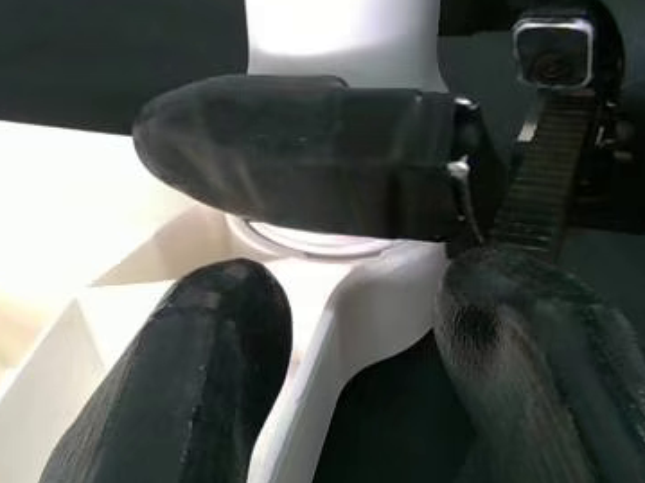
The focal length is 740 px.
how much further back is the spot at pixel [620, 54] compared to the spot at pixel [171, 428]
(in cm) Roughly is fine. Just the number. 6
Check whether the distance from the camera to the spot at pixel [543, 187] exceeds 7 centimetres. yes
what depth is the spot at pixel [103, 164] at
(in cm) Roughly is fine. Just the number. 17
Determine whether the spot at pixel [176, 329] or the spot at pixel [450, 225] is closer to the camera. spot at pixel [176, 329]
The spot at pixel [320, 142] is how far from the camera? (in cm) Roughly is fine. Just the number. 12
